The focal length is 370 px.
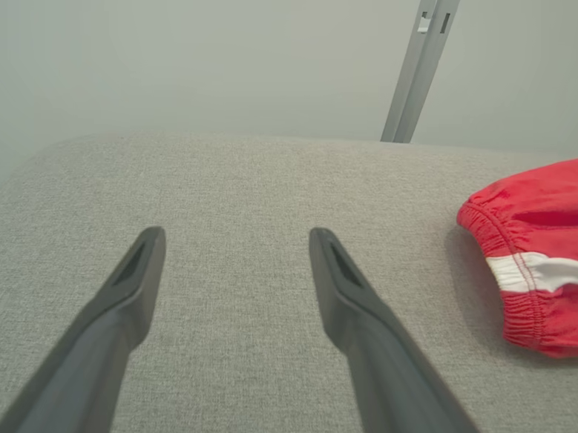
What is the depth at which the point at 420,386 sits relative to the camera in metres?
0.07

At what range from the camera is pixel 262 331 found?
0.22 m

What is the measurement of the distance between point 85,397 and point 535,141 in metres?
1.04

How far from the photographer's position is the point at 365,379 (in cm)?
7.2

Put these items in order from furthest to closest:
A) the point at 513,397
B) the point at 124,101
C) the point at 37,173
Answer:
1. the point at 124,101
2. the point at 37,173
3. the point at 513,397

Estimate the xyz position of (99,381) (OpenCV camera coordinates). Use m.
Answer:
(-0.035, 0.031, 0.061)

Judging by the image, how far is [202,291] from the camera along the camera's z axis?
0.775ft

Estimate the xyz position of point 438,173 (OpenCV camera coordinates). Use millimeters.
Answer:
(161, -47, 422)

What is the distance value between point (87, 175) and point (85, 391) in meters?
0.34

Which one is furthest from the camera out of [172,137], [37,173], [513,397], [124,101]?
[124,101]

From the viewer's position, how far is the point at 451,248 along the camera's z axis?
30.8 cm

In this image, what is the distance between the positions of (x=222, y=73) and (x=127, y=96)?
19.7 cm

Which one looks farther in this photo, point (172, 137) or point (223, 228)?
point (172, 137)

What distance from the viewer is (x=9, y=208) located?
0.964 ft

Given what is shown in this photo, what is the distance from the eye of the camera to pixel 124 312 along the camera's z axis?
0.236 feet

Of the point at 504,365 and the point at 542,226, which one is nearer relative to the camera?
the point at 504,365

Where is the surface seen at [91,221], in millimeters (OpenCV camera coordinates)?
(-166, 4, 282)

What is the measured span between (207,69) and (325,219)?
1.649ft

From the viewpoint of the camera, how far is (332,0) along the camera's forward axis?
654 mm

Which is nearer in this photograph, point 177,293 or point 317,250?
point 317,250

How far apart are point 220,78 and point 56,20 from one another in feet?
1.05

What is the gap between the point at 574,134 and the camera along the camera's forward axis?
0.90m

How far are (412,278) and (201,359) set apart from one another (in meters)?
0.16
